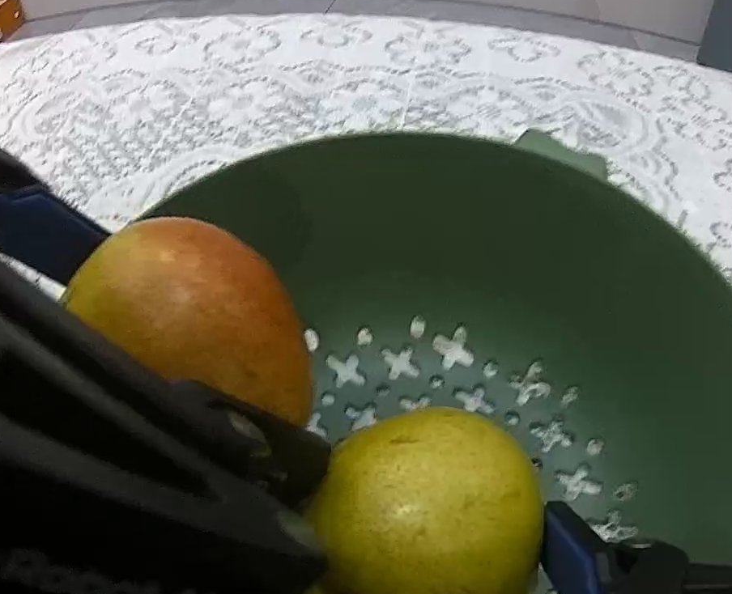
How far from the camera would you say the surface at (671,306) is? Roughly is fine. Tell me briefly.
The depth is 16 centimeters.
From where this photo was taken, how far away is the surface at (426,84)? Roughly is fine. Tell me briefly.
Roughly 38 centimeters from the viewpoint.
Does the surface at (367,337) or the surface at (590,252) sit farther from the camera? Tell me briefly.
The surface at (367,337), by depth.
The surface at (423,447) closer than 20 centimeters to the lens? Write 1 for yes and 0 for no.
1
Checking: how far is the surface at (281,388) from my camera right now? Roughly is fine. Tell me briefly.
About 12 centimeters.
